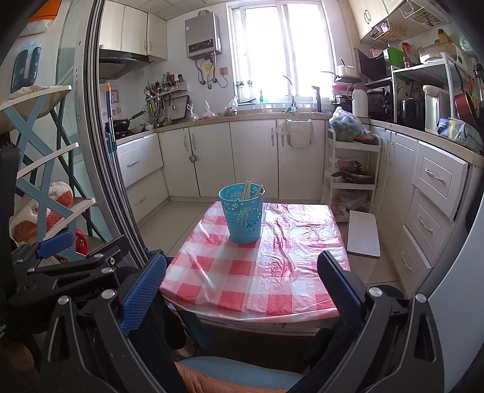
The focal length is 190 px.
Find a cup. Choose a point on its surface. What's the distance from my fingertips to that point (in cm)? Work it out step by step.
Where the fingertips would meet: pixel (243, 253), depth ≈ 12.9 cm
Cup: pixel (242, 216), depth ≈ 51.9 cm
Ahead = object depth − fingertip depth = 51.9 − 12.9 = 39.0 cm
Right of the fingertips ≈ 0.1 cm
Down from the fingertips ≈ 0.2 cm
Total distance = √(ahead² + right² + down²) = √(39.0² + 0.1² + 0.2²) = 39.0 cm
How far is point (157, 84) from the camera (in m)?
1.712
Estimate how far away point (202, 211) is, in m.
1.647
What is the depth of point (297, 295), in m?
0.377
